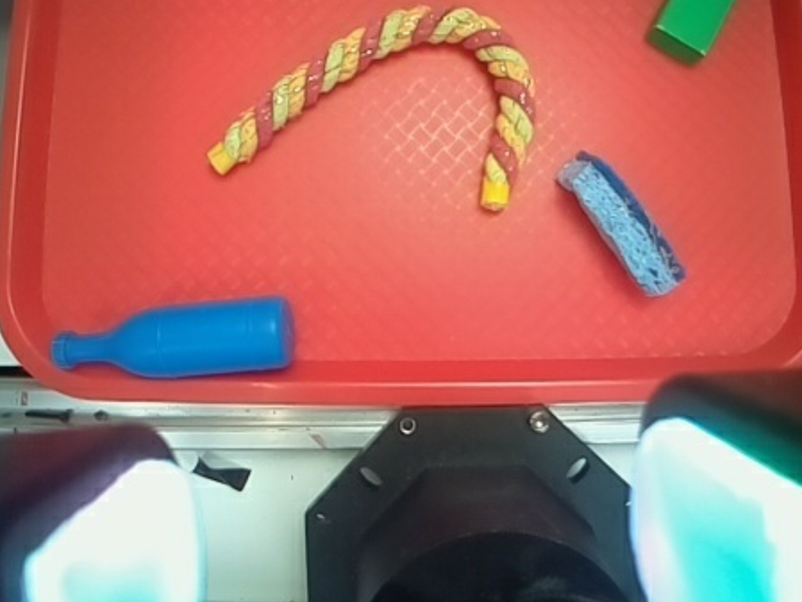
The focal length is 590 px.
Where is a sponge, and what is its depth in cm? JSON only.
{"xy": [622, 225], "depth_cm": 26.6}
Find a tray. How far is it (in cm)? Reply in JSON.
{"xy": [22, 143], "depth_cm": 28.8}
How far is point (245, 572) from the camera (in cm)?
28.6
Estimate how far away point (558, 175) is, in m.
0.289
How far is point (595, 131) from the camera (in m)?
0.297
